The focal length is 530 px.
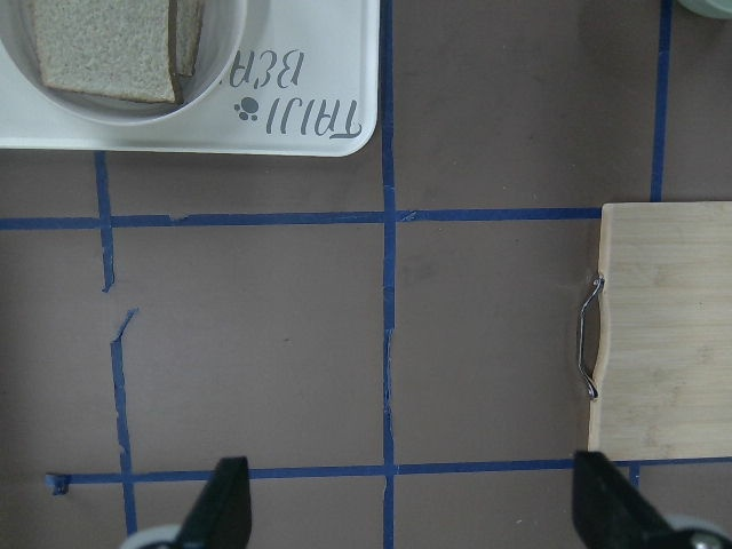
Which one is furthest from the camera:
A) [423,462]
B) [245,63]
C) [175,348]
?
[423,462]

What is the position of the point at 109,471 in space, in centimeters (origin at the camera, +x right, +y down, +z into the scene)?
(-24.4, 18.6, 48.8)

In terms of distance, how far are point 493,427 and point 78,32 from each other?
0.48 meters

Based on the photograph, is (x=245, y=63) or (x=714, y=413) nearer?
(x=245, y=63)

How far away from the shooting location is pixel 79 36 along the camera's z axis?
0.41 m

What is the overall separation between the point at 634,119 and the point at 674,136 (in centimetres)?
4.0

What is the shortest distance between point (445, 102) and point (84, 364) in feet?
1.28

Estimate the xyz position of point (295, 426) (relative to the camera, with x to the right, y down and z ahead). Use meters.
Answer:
(-0.071, 0.144, 0.490)

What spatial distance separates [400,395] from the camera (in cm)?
49.0

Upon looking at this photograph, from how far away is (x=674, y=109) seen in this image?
0.46m

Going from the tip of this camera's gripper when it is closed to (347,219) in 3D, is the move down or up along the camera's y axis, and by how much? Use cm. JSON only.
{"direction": "up", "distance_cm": 10.6}

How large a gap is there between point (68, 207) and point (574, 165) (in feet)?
1.44

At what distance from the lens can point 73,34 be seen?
40.7 centimetres

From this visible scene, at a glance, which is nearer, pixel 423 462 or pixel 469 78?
pixel 469 78

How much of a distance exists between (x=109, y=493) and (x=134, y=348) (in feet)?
0.48

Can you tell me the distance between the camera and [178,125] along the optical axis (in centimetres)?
44.6

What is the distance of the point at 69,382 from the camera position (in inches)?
18.56

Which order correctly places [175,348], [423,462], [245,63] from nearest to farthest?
1. [245,63]
2. [175,348]
3. [423,462]

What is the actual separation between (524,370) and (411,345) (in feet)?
0.36

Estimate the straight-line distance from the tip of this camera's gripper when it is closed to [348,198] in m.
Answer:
0.33

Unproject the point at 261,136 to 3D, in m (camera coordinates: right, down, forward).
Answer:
(-0.094, -0.114, 0.449)

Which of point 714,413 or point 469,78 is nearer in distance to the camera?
point 469,78

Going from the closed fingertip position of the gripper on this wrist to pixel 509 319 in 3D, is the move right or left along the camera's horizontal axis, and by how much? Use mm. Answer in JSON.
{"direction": "right", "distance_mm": 114}

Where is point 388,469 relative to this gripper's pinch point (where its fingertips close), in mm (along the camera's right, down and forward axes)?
(4, 128, 342)

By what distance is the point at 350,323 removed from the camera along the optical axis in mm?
477

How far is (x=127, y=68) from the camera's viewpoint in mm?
412

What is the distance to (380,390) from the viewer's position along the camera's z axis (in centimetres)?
48.9
